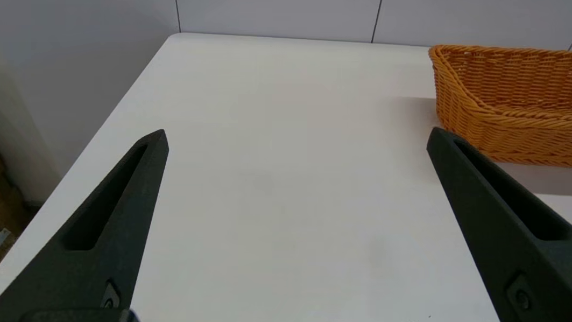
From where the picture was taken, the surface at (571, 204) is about 16.4 inches away.
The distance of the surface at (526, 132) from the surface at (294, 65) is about 14.4 inches.
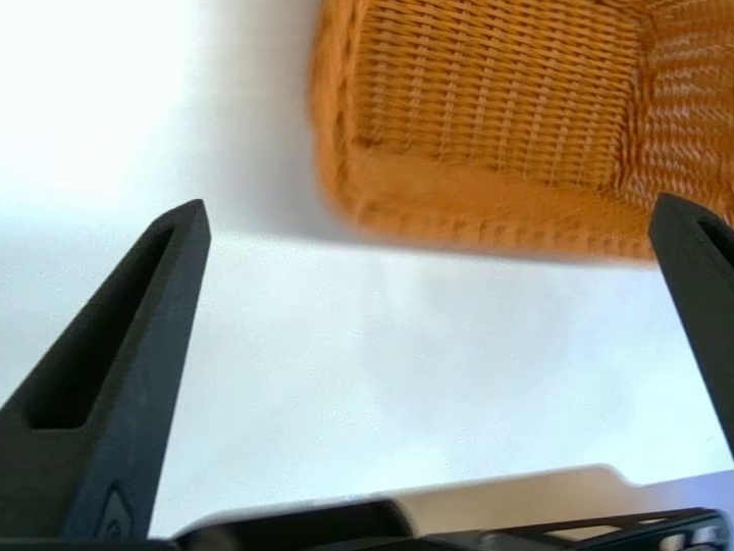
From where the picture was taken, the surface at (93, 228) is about 12.2 inches away.
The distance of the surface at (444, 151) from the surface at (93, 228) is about 7.4 inches.
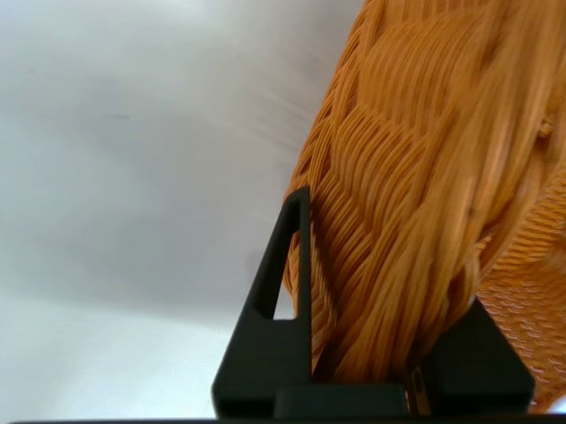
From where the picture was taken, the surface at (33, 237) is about 6.7 inches away.
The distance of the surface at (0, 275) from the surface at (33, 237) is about 0.9 inches.
